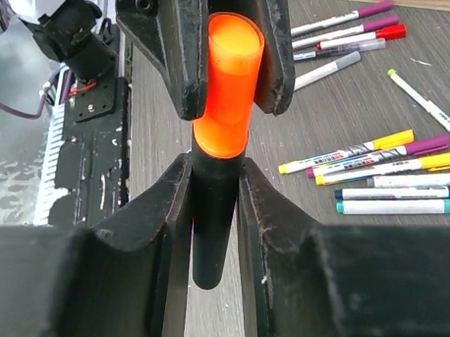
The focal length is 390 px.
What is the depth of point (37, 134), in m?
0.593
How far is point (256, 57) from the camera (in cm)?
9.5
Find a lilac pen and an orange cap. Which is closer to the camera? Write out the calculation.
Lilac pen: at (377, 8), depth ≈ 49.2 cm
Orange cap: at (236, 40), depth ≈ 9.5 cm
Depths: 9.5 < 49.2
Closer to the camera: orange cap
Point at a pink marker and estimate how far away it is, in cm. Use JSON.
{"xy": [393, 20], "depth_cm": 47.1}
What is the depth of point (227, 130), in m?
0.104
